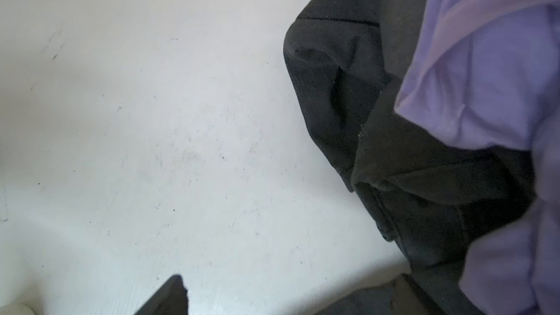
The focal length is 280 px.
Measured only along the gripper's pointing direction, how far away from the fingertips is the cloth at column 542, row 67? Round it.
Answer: Roughly 5 cm.
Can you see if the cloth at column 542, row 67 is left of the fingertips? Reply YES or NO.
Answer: NO.
